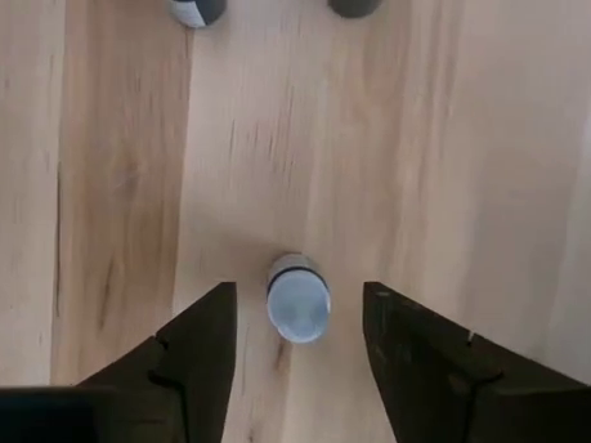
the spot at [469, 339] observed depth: 7 cm
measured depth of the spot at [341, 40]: 14 cm
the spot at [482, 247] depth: 15 cm
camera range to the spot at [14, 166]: 14 cm
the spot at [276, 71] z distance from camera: 14 cm
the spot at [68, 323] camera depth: 14 cm
